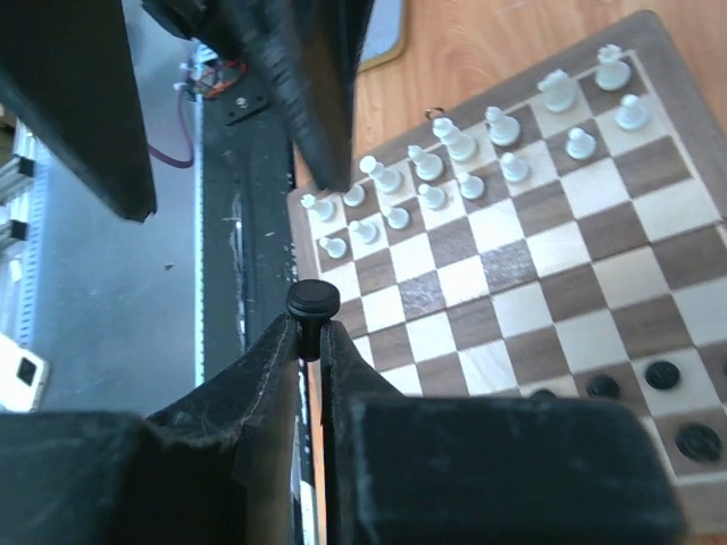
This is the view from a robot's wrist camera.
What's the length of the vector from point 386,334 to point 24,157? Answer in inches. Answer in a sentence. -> The vector from point 386,334 to point 24,157 has a length of 28.7 inches.
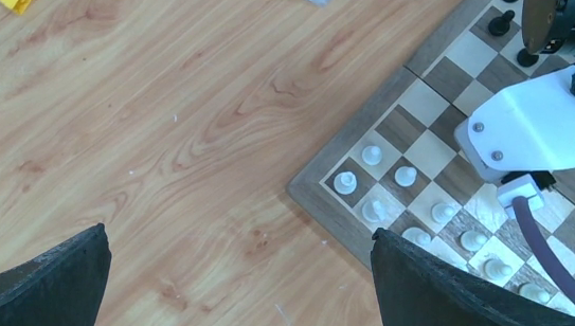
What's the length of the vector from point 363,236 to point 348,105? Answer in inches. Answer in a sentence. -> The vector from point 363,236 to point 348,105 has a length of 4.7 inches.
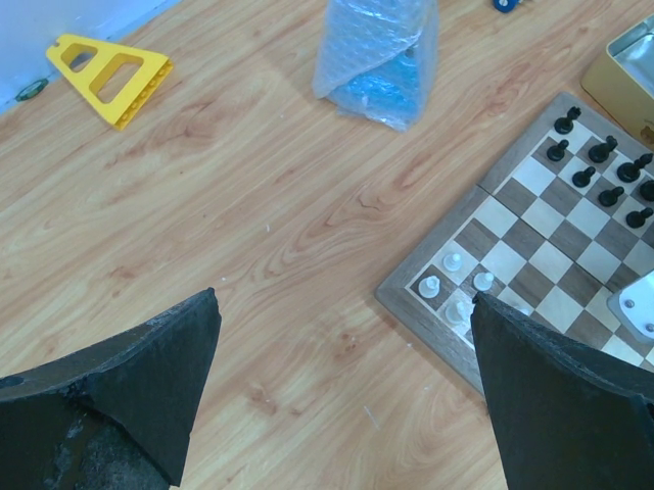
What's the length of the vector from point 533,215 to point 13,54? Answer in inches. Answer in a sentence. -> The vector from point 533,215 to point 13,54 has a length of 21.8 inches.
